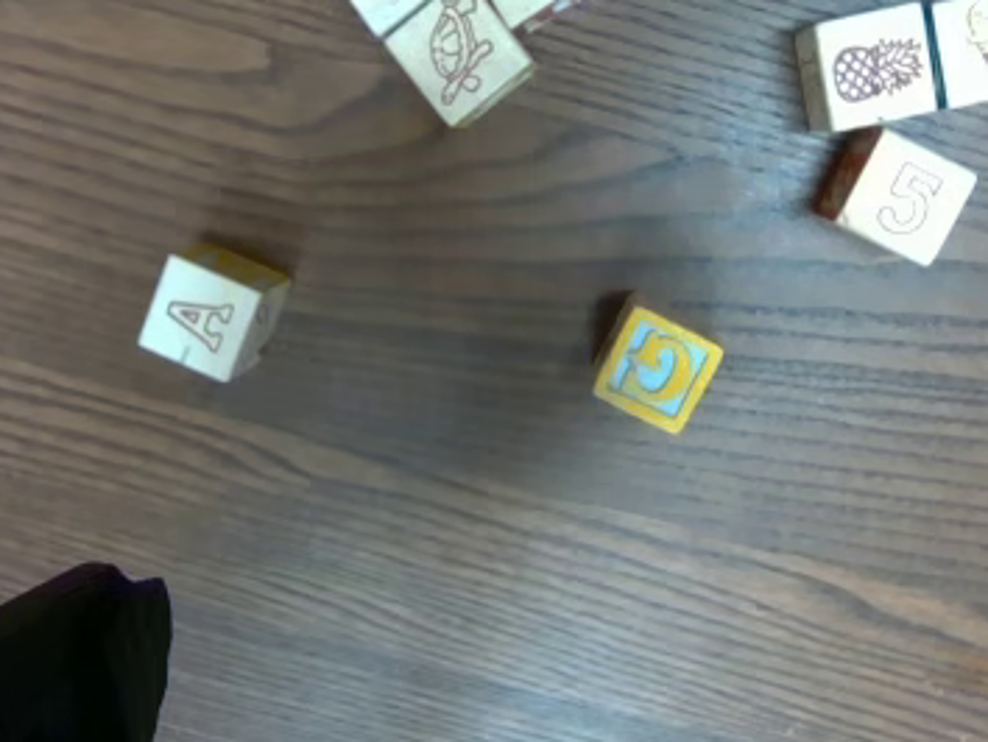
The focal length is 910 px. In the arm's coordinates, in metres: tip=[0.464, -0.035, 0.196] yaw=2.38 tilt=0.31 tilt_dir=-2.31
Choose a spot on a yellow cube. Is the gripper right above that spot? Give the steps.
Yellow cube: pixel (662, 358)
Going straight down, the gripper lands at: (583, 313)
Offset right in the picture ~ 0.023 m
Offset up in the picture ~ -0.008 m
Picture right, in the arm's axes = (cos(yaw), sin(yaw)) = (cos(2.38), sin(2.38)) = (-0.724, 0.690)
Picture up, in the arm's axes = (-sin(yaw), cos(yaw)) = (-0.690, -0.724)
Move = offset right * picture right + offset up * picture up = 0.023 * (-0.724, 0.690) + (-0.008) * (-0.690, -0.724) = (-0.011, 0.022) m
New position = tip + move = (0.464, -0.035) + (-0.011, 0.022) = (0.453, -0.013) m
Length of the move = sqrt((-0.011)**2 + 0.022**2) = 0.025 m
Lined up (within 0.02 m)? 0.025 >= 0.02, so no
